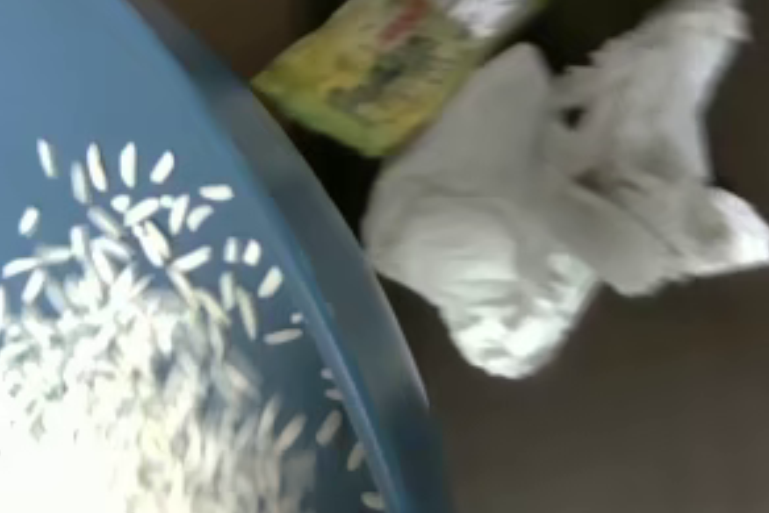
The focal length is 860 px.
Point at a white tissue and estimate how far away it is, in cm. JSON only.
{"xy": [528, 209], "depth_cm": 25.4}
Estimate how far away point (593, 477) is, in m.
0.257
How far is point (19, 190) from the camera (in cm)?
12.9
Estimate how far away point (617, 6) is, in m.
0.288
